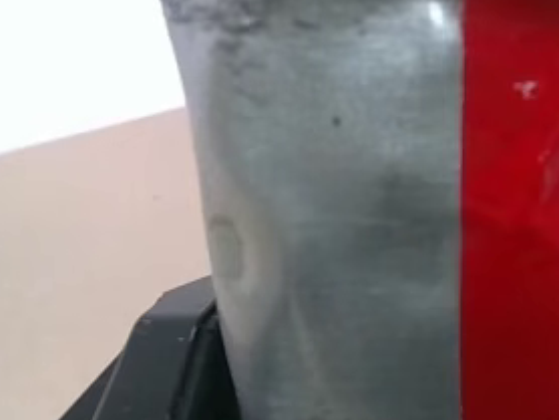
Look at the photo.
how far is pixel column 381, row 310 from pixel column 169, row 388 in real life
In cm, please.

2.2 cm

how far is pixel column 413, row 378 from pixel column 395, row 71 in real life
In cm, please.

2.3 cm

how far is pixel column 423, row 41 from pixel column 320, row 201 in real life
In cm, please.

1.4 cm

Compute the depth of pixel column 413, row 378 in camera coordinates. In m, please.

0.059 m

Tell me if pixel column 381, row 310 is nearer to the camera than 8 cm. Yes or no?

yes

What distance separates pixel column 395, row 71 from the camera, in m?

0.055 m

